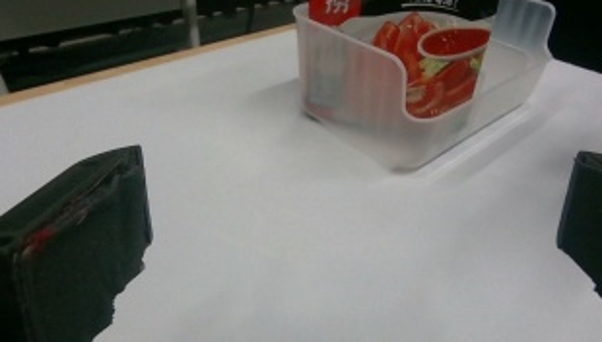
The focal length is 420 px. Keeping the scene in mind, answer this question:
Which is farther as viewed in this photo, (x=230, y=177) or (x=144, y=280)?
(x=230, y=177)

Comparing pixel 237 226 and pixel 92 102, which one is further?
pixel 92 102

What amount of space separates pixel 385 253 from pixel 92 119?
0.269m

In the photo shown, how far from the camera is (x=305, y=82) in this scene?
0.348 meters

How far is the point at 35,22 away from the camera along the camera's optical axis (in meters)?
1.516

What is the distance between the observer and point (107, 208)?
0.075 m

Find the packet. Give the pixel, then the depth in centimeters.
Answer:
[408, 4], 30.5 centimeters

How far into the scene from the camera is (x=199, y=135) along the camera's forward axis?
0.351 m

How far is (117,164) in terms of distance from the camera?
0.266 ft

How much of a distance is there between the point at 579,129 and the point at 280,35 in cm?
35.1

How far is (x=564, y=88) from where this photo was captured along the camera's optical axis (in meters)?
0.448

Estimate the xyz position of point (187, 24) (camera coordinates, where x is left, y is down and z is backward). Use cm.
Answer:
(50.6, -65.6, -186.6)

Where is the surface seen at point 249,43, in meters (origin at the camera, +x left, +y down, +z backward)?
(0.062, -0.156, -0.510)

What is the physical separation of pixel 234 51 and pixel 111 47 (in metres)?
1.846

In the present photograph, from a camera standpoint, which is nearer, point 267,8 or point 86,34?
point 86,34

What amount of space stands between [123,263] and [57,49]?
7.591 ft

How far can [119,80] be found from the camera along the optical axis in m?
0.421

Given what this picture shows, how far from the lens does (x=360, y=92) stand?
30.1 centimetres

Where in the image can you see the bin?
[515,41]
